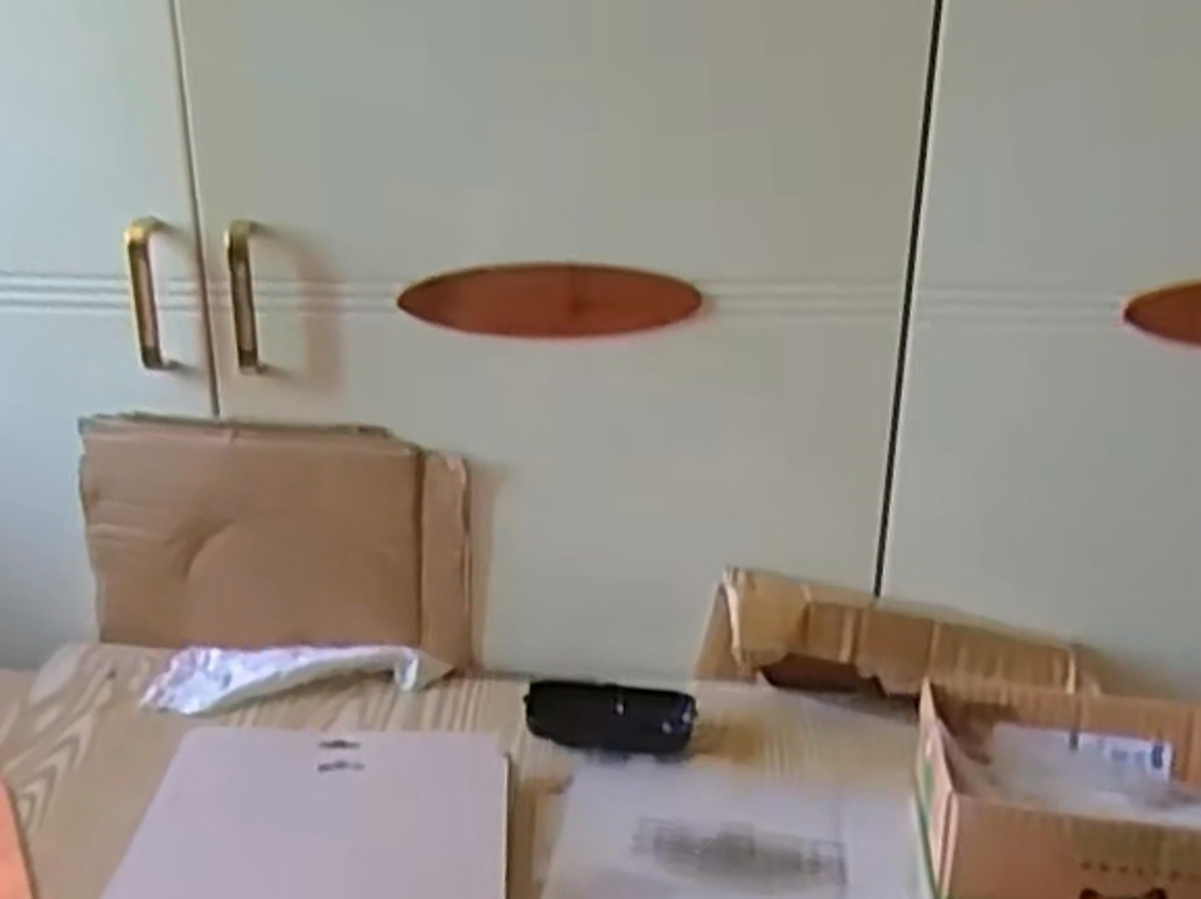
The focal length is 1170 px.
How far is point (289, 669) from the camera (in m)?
0.806
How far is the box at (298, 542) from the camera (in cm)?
82.5
